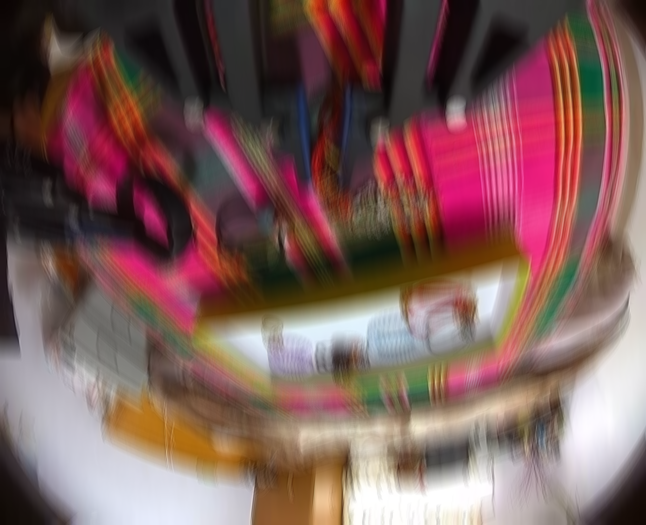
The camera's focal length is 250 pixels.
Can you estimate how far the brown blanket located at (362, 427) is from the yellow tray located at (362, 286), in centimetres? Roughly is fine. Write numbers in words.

One hundred two centimetres.

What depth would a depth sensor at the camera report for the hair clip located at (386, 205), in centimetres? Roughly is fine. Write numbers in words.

Fourteen centimetres.

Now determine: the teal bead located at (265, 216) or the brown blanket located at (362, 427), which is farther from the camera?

The brown blanket.

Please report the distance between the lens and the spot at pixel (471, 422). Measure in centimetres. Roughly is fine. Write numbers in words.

Eighty-five centimetres.

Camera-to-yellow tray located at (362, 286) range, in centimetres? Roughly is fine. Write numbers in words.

Sixteen centimetres.

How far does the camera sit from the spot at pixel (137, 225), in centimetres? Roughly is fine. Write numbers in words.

Twelve centimetres.

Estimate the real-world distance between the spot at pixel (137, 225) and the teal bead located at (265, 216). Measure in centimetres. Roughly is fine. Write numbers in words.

Nine centimetres.

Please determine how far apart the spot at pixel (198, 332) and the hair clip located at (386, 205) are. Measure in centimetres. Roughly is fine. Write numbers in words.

Twenty centimetres.

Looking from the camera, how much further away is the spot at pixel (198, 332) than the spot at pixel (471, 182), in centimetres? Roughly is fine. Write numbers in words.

Eight centimetres.

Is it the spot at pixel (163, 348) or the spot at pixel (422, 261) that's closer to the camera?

The spot at pixel (422, 261).

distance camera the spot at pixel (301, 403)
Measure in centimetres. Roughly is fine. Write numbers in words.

Forty centimetres.

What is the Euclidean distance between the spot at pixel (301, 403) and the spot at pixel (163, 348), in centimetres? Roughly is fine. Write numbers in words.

Seventy-two centimetres.

